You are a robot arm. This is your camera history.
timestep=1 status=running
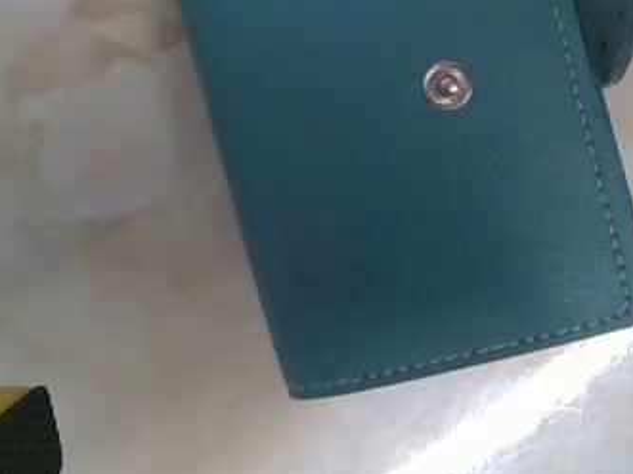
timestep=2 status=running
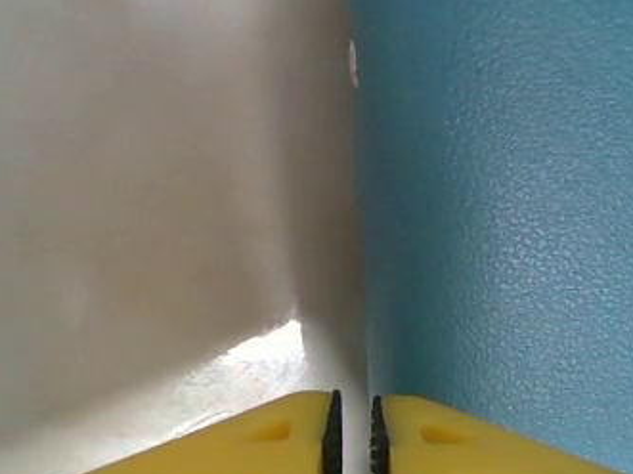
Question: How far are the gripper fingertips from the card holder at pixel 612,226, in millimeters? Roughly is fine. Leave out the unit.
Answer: 40

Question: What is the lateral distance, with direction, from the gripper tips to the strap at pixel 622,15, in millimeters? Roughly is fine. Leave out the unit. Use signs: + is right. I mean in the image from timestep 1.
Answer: 49

